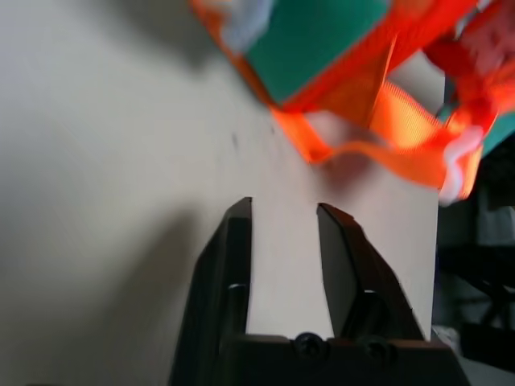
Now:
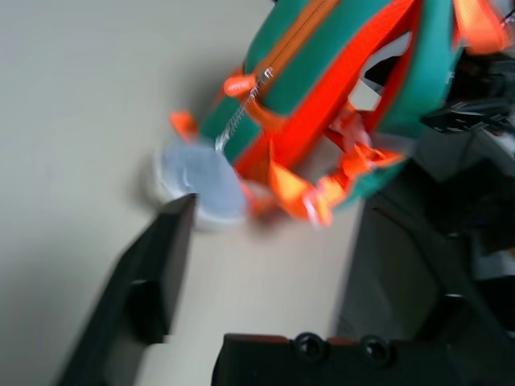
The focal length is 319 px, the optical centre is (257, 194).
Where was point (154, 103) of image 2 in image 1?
out of view
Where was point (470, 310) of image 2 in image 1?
on the gripper
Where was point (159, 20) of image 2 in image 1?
out of view
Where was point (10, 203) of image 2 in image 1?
out of view
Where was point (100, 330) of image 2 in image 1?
on the gripper
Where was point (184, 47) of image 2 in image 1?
out of view
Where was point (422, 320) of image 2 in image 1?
on the gripper
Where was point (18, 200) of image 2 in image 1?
out of view
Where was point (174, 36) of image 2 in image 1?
out of view
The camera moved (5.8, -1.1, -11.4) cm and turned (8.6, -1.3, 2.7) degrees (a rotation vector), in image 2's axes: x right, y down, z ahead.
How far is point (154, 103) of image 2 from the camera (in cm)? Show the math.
In image 1: out of view, so can't triangulate
Depth: about 37.0 cm
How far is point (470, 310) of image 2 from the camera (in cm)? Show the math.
In image 1: it moves with the camera, so can't triangulate
Depth: about 7.6 cm
